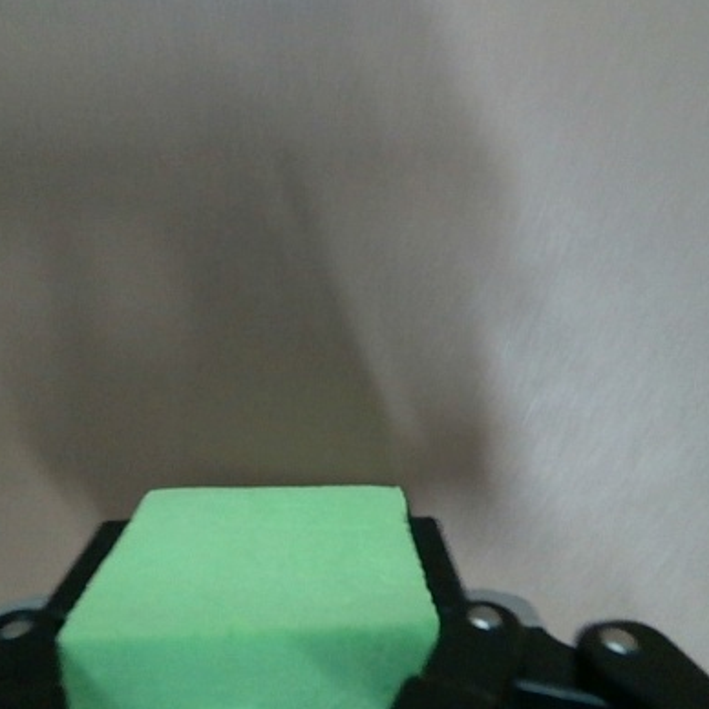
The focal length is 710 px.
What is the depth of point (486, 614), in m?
0.112
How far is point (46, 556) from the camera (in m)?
0.176
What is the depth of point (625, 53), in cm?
15.2
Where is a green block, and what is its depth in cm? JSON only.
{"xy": [242, 605], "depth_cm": 11.2}
